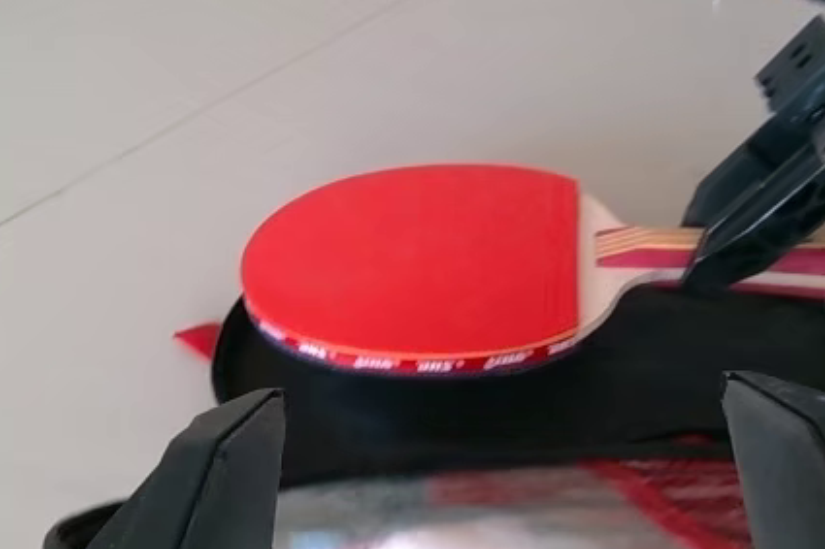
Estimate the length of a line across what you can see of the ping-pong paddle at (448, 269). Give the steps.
True span ≈ 18.4 cm
Endpoints: (241, 269), (684, 269)
Span in the image = 684 - 241 = 443 px
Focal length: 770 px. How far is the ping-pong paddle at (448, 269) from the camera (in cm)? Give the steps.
Depth = focal length * true span / span in the image = 770 * 18.4 / 443 = 32.0 cm
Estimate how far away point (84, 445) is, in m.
0.311
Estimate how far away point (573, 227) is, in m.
0.333
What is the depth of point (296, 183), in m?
0.449
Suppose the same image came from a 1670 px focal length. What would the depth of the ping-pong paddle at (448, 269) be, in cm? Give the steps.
Depth = focal length * true span / span in the image = 1670 * 18.4 / 443 = 69.4 cm
